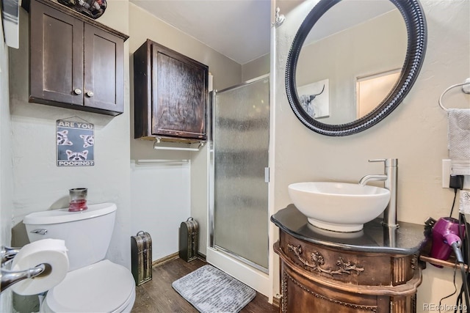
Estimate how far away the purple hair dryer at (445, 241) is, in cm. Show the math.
Endpoints: (446, 216), (446, 260)
Real size ≈ 17.3 cm
Apparent size = 260 − 216 = 44 px
Focal length ≈ 200 px
Distance = focal length × real size ÷ apparent size = 200 × 17.3 ÷ 44 = 78.6 cm
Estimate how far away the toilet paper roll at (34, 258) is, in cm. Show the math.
Endpoints: (11, 267), (69, 267)
Real size ≈ 20.4 cm
Apparent size = 69 − 11 = 58 px
Distance = focal length × real size ÷ apparent size = 200 × 20.4 ÷ 58 = 70.3 cm
